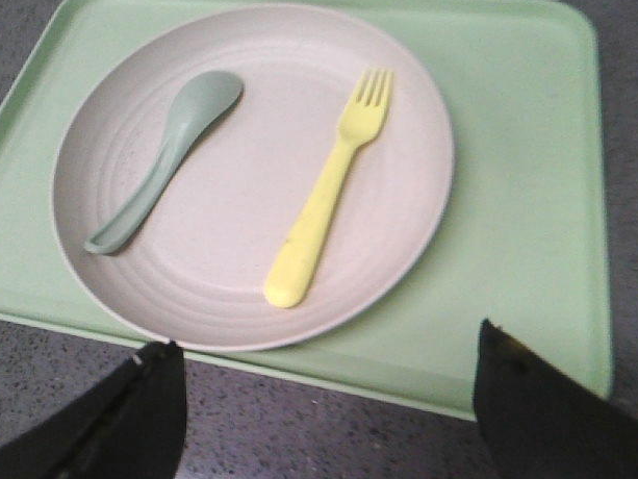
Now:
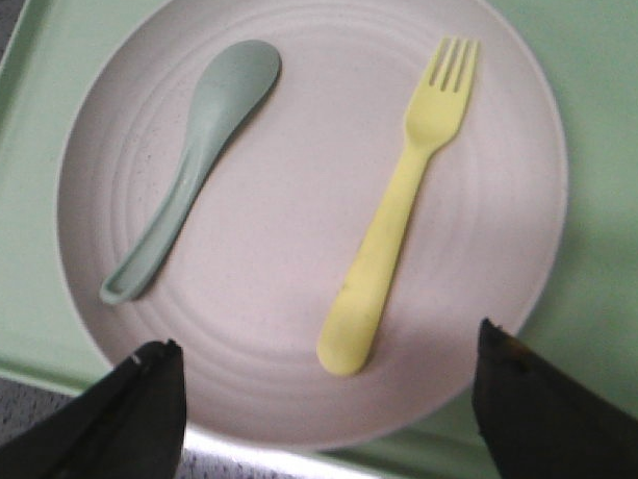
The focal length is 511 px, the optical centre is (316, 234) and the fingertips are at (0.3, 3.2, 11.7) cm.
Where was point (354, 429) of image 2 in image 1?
[287, 336]
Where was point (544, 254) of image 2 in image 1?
[436, 217]
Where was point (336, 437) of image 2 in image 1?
[272, 341]
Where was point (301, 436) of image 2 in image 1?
[243, 343]
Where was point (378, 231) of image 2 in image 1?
[315, 201]
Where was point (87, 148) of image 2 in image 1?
[82, 141]
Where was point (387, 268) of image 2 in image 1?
[321, 226]
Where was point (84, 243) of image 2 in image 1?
[74, 208]
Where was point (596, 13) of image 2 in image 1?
[483, 59]
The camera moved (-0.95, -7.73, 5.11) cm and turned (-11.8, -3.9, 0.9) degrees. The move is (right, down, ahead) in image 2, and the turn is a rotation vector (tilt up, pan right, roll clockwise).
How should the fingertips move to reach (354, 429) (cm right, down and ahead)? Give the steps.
In image 1: (287, 336)
Lens distortion: small
Without the rotation = (287, 336) rotated by (11.8, 3.9, -0.9) degrees = (323, 229)
Disparity in y = 229 − 429 = -200 px
Pixels from centre = 229 − 234 = -5 px
Depth = (focal length × move down − pixels from centre × move ahead) ÷ disparity = (511 × (-7.73) − (-5) × 5.11) ÷ (-200) = (-3950.03 − (-25.55)) ÷ (-200) = -3924.48 ÷ (-200) = 19.6 cm
Right of the camera = (x − centre x) × depth ÷ focal length = (354 − 316) × 19.6 ÷ 511 = 1.5 cm
Down from the camera = (y − centre y) × depth ÷ focal length = (429 − 234) × 19.6 ÷ 511 = 7.5 cm
From the fingertips = (right, down, depth) − fingertips = (1.5, 7.5, 19.6) − (0.3, 3.2, 11.7) = (1.2, 4.3, 7.9) cm
If I closed now, would that point be between the fingertips? no
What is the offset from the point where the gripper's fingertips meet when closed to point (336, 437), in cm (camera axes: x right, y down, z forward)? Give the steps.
In image 1: (272, 341)
Lens distortion: small
Without the rotation = (272, 341) rotated by (11.8, 3.9, -0.9) degrees = (308, 234)
Disparity in y = 234 − 437 = -203 px
Pixels from centre = 234 − 234 = 0 px
Depth = (focal length × move down − pixels from centre × move ahead) ÷ disparity = (511 × (-7.73) − 0 × 5.11) ÷ (-203) = (-3950.03 − 0) ÷ (-203) = -3950.03 ÷ (-203) = 19.5 cm
Right of the camera = (x − centre x) × depth ÷ focal length = (336 − 316) × 19.5 ÷ 511 = 0.8 cm
Down from the camera = (y − centre y) × depth ÷ focal length = (437 − 234) × 19.5 ÷ 511 = 7.7 cm
From the fingertips = (right, down, depth) − fingertips = (0.8, 7.7, 19.5) − (0.3, 3.2, 11.7) = (0.5, 4.5, 7.8) cm
If I closed now, would that point be between the fingertips? no
